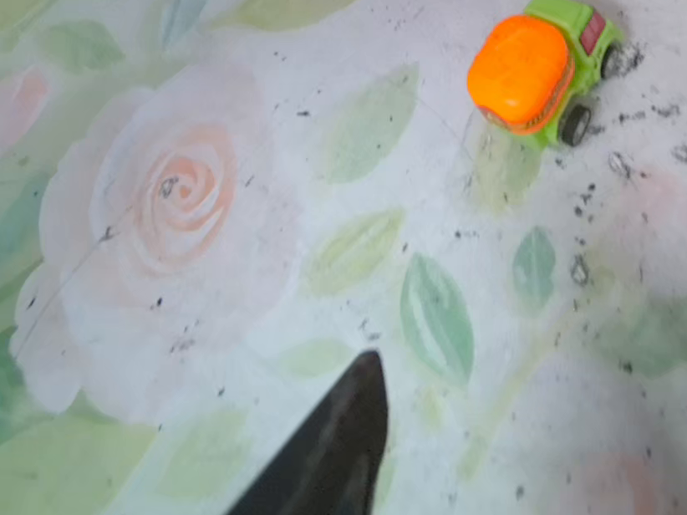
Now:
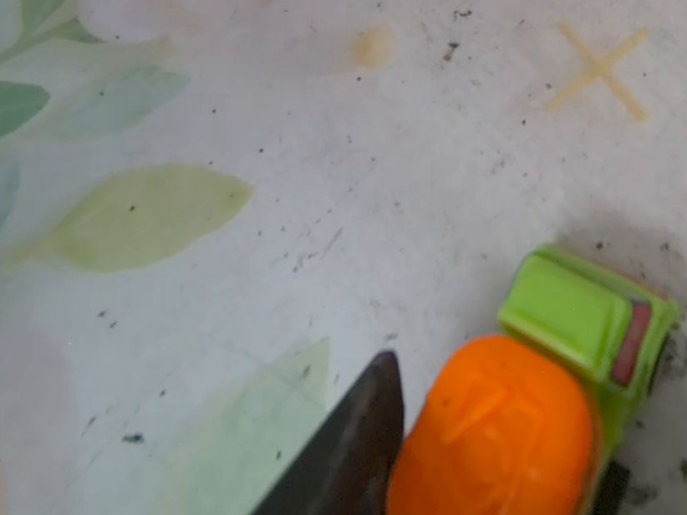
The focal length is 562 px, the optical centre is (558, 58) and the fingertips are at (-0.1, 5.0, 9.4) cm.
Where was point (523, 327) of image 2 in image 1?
[535, 13]
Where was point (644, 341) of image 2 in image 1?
[601, 36]
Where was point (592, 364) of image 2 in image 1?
[570, 27]
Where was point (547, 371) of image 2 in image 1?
[548, 23]
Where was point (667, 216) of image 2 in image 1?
out of view
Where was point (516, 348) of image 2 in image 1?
[531, 17]
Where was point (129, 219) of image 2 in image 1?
[286, 3]
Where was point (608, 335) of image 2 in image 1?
[580, 16]
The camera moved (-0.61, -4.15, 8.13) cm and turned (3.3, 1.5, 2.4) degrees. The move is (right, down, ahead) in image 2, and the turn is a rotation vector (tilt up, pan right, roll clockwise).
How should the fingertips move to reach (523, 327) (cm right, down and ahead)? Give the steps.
In image 1: (535, 13)
Lens distortion: small, but non-square pixels can throw off triangulation
Depth by eye: about 8.8 cm
Right of the camera: about -0.5 cm
Down from the camera: about 3.9 cm
From the fingertips = (right, down, depth) - fingertips = (-0.5, 3.9, 8.8) - (-0.1, 5.0, 9.4) = (-0.4, -1.1, -0.6) cm
Is that point where the fingertips would close? maybe
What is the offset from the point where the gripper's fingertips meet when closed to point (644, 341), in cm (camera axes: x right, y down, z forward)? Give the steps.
In image 1: (601, 36)
Lens distortion: small, but non-square pixels can throw off triangulation
Depth by eye: about 9.5 cm
Right of the camera: about 1.5 cm
Down from the camera: about 4.5 cm
From the fingertips = (right, down, depth) - fingertips = (1.5, 4.5, 9.5) - (-0.1, 5.0, 9.4) = (1.6, -0.5, 0.1) cm
Is that point where the fingertips would close? yes
